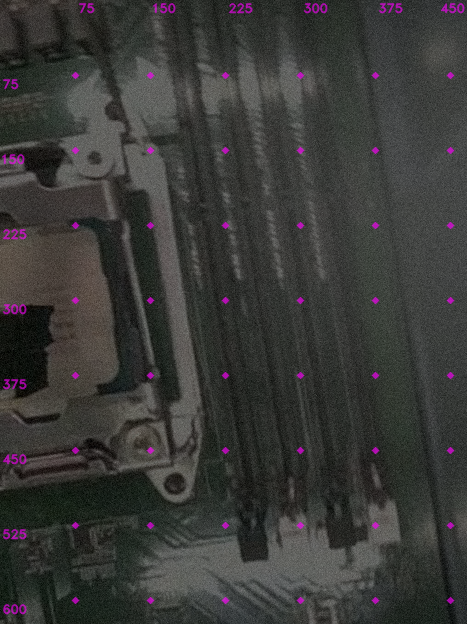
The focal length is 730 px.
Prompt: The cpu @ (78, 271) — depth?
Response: 18.1 cm.

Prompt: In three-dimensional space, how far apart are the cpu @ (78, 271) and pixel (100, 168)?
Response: 2.6 cm.

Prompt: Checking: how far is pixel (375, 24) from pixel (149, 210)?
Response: 7.2 cm.

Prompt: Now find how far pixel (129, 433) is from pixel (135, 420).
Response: 0.4 cm.

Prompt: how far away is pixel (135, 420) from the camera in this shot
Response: 18.4 cm.

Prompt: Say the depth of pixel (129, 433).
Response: 18.3 cm.

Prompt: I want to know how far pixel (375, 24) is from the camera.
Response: 17.5 cm.

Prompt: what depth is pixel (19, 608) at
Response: 19.5 cm.

